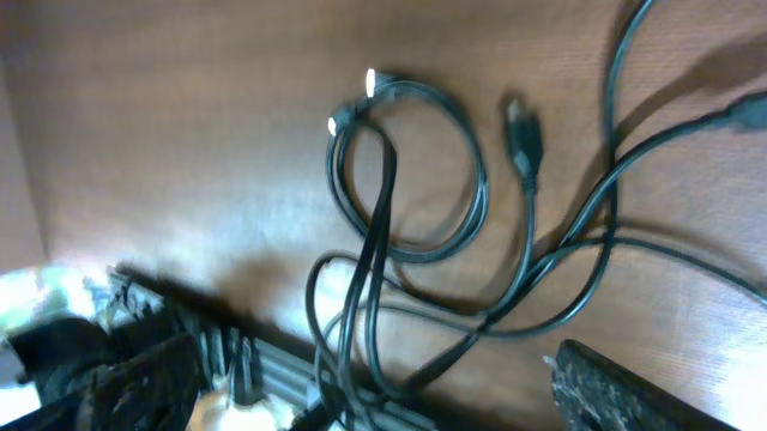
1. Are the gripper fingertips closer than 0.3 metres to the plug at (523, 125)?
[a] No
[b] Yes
[b] Yes
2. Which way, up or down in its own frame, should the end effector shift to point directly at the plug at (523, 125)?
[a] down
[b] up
[b] up
